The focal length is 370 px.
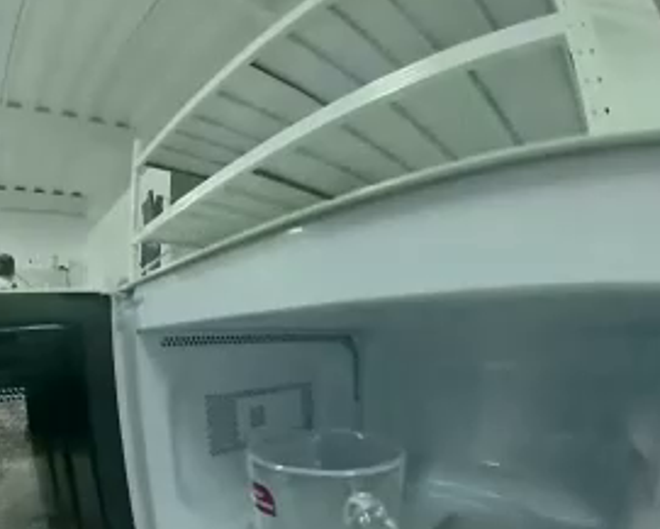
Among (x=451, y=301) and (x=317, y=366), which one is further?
(x=317, y=366)

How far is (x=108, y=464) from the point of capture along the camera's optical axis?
0.201 m

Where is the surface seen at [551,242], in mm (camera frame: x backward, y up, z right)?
(-78, 7, 48)

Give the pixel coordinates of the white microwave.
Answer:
(517,383)

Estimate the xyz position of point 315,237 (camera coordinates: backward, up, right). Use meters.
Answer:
(-0.124, 0.009, -0.005)

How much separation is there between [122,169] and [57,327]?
4122 mm

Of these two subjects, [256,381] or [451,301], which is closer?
[451,301]

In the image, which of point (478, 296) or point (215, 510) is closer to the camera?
point (478, 296)

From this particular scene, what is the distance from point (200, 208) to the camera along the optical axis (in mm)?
1453

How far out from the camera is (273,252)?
137 millimetres

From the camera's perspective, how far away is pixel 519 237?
8.2 centimetres

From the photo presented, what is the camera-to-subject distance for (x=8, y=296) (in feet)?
0.617

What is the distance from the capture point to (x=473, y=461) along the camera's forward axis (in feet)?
1.024

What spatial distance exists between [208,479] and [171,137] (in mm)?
1731

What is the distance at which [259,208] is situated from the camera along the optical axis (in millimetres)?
1550

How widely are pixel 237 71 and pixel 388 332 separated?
126.2 cm

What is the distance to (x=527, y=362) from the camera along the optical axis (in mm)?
299

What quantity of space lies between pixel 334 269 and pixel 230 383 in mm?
229
